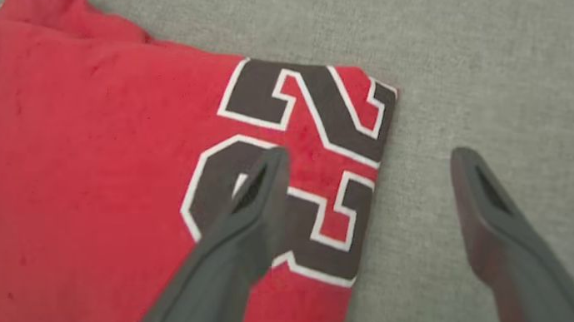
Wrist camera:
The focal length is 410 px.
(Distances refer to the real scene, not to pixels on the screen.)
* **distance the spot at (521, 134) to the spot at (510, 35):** 52 mm
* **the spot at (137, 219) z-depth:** 174 mm
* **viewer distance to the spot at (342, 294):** 163 mm
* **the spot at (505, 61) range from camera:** 179 mm
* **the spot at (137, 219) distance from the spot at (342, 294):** 86 mm
